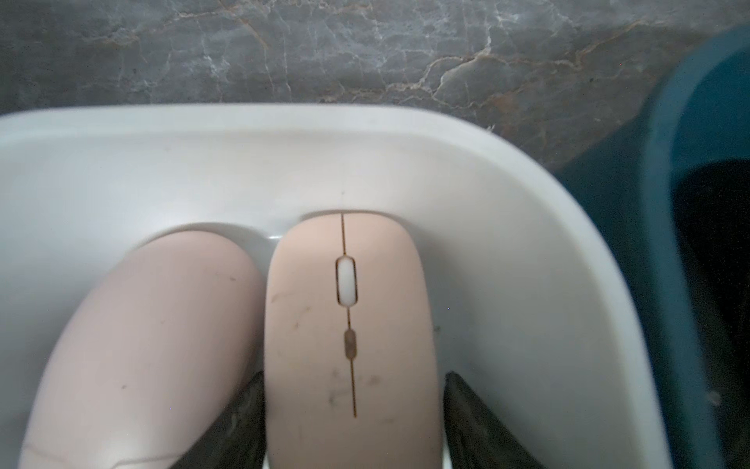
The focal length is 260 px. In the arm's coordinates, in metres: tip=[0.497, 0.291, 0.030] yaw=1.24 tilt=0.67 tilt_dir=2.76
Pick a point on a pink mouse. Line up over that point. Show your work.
Pink mouse: pixel (349, 308)
Where the gripper would land: (362, 384)
Error right in the picture ~ -0.006 m
Error up in the picture ~ 0.026 m
Picture right, in the arm's axes = (cos(yaw), sin(yaw)) = (cos(1.24), sin(1.24)) = (0.325, 0.946)
Picture up, in the arm's axes = (-sin(yaw), cos(yaw)) = (-0.946, 0.325)
Move = error right * picture right + error up * picture up = -0.006 * (0.325, 0.946) + 0.026 * (-0.946, 0.325) = (-0.027, 0.003) m
New position = tip + move = (0.497, 0.291) + (-0.027, 0.003) = (0.470, 0.294) m
Length of the move = sqrt((-0.027)**2 + 0.003**2) = 0.027 m
Lined up to begin with (within 0.02 m)? 0.027 >= 0.02, so no
